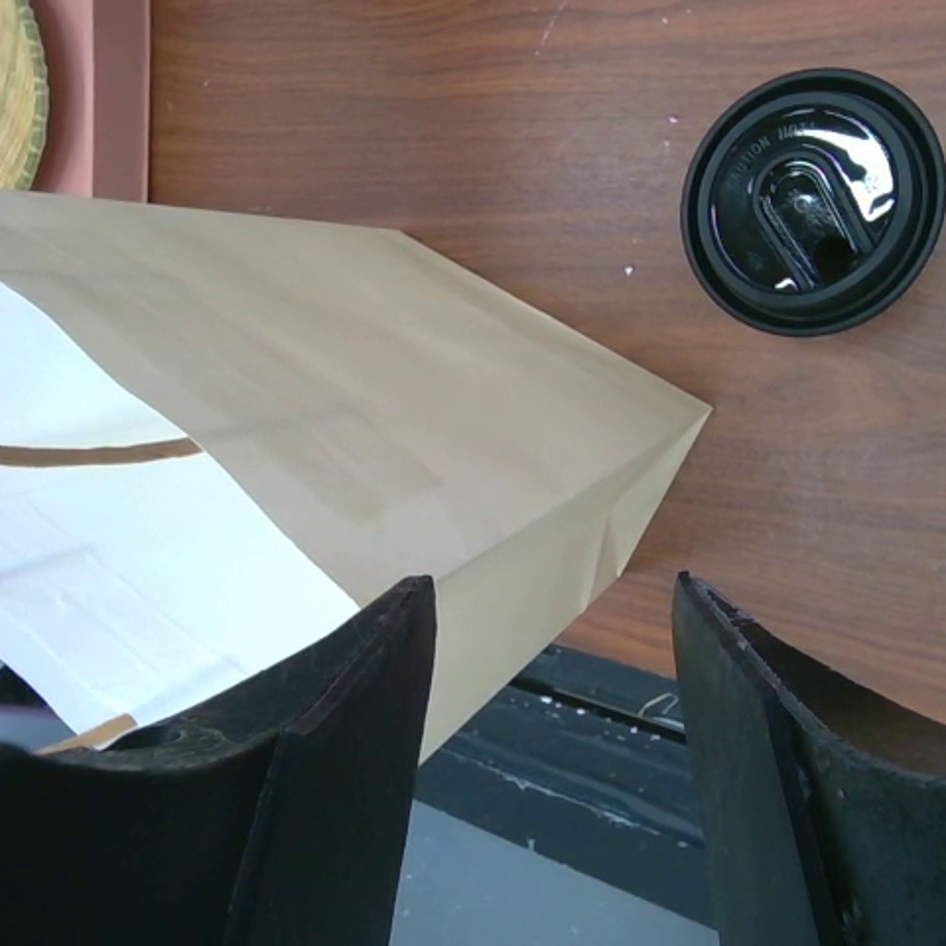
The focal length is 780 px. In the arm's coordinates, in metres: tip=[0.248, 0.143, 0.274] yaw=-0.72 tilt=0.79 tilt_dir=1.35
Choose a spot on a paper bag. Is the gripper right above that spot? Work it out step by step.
Paper bag: pixel (395, 422)
Spot straight below the gripper: (788, 424)
Gap right in the picture ~ -0.077 m
Gap up in the picture ~ 0.020 m
Picture right, in the arm's axes = (cos(yaw), sin(yaw)) = (cos(-0.72), sin(-0.72)) = (0.752, -0.659)
Picture up, in the arm's axes = (-sin(yaw), cos(yaw)) = (0.659, 0.752)
Move = gap right * picture right + gap up * picture up = -0.077 * (0.752, -0.659) + 0.020 * (0.659, 0.752) = (-0.045, 0.066) m
Target = tip + move = (0.248, 0.143) + (-0.045, 0.066) = (0.203, 0.209) m
Distance to move = sqrt((-0.045)**2 + 0.066**2) = 0.080 m
Lined up (within 0.02 m)? 0.080 >= 0.02, so no
